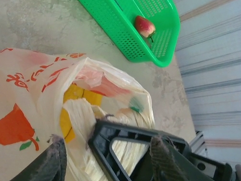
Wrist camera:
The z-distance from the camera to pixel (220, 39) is 71 cm.
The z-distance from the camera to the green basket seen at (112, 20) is 42 cm.
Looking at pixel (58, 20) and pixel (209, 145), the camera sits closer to pixel (58, 20).
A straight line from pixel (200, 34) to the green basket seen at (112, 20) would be 47 cm long.
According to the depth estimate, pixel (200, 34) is 75 cm from the camera.
